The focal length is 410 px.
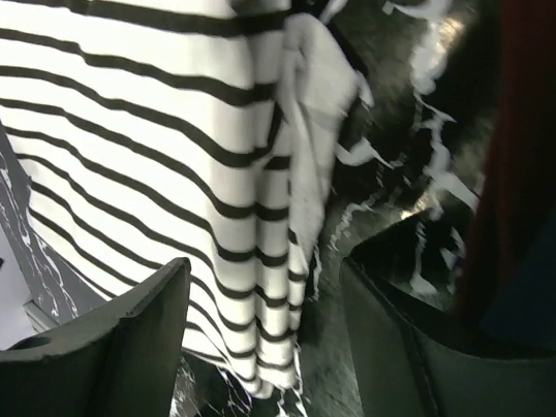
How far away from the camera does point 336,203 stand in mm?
143

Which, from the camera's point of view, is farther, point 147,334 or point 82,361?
point 147,334

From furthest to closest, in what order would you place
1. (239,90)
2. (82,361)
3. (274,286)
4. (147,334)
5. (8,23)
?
(8,23)
(274,286)
(239,90)
(147,334)
(82,361)

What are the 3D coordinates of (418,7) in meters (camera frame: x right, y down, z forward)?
(0.035, -0.050, 0.101)

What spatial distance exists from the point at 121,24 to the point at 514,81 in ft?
0.370

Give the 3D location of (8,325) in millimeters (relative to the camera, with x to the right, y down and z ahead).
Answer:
(-365, 159, 531)

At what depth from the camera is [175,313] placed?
11.8 cm

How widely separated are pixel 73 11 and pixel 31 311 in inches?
19.88

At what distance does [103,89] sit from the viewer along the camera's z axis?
0.153 m

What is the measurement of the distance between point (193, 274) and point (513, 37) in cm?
14.2

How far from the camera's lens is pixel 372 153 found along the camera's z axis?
4.96 inches

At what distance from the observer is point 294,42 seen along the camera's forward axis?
12.4 cm

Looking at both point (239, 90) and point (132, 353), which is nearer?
point (132, 353)

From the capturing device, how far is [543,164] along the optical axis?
0.098 meters

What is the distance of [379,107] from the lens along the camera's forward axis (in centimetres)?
11.8

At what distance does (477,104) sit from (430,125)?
1.3cm

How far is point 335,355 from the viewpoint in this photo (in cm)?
17.8

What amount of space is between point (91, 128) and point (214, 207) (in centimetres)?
7.8

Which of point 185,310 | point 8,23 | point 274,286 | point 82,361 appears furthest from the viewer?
point 8,23

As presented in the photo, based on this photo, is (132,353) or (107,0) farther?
(107,0)

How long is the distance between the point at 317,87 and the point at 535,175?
65 millimetres

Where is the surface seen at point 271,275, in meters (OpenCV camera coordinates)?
(-0.003, 0.025, 0.152)

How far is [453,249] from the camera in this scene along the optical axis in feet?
0.404
